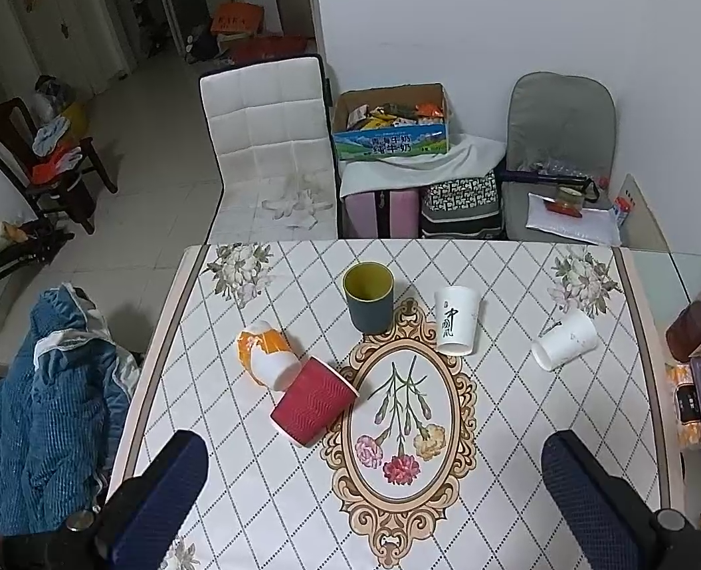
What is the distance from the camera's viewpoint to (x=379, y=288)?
24.26 inches

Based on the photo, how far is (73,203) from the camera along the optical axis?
6.534 ft

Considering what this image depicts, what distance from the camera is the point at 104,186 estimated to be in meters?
2.40

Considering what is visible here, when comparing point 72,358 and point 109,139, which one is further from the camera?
point 109,139

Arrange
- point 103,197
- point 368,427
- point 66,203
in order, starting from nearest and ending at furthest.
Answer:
point 368,427
point 66,203
point 103,197

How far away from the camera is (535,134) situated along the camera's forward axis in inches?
47.98

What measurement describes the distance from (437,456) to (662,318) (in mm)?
504

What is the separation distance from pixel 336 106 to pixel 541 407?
111.7 centimetres

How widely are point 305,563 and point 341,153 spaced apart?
1.09 m

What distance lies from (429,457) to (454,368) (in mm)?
146

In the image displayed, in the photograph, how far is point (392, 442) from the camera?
21.41 inches

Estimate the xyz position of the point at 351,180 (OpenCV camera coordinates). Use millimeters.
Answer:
(0, -335, 1281)

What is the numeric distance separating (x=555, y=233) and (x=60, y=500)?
158.7 cm

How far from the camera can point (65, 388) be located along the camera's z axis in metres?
0.87

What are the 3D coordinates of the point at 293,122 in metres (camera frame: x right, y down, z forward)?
(-0.189, -0.528, 1.241)

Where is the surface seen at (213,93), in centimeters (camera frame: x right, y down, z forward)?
(-44.5, -61.9, 116.2)

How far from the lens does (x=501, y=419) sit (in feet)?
1.78

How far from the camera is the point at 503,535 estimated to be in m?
0.44

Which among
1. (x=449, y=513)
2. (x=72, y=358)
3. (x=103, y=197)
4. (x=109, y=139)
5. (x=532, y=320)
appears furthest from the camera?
(x=109, y=139)

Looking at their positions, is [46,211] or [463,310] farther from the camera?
[46,211]

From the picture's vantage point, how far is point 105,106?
3.39m

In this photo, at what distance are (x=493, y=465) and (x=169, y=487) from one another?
521mm
